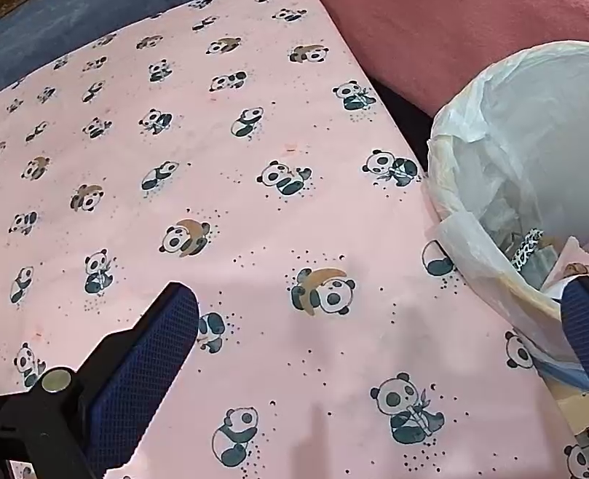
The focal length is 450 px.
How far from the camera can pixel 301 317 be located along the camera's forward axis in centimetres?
23.5

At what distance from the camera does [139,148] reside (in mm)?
353

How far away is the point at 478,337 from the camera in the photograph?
0.659ft

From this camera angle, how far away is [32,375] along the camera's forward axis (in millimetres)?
258

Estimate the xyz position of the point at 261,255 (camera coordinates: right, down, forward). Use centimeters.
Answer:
(-1.9, 1.0, 26.3)

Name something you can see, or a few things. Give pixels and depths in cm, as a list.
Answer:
- desk [196, 202]: 30.1 cm

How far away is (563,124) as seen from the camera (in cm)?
32.7

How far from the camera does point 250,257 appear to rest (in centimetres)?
26.5

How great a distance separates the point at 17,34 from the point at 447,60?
770mm

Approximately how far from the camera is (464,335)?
0.669 feet

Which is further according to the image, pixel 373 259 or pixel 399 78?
pixel 399 78

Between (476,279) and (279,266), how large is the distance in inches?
4.26

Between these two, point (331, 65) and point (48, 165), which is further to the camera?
point (48, 165)

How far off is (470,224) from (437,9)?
1.042 ft

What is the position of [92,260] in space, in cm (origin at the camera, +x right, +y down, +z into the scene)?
(-14.4, 2.0, 29.8)

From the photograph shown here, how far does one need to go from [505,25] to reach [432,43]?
109 millimetres

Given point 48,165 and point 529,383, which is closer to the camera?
point 529,383

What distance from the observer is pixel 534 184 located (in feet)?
1.25
